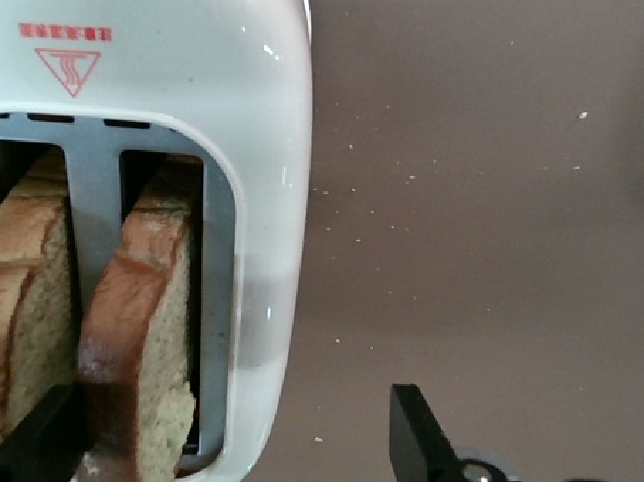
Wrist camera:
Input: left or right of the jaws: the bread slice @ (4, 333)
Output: left
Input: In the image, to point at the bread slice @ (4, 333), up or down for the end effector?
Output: up
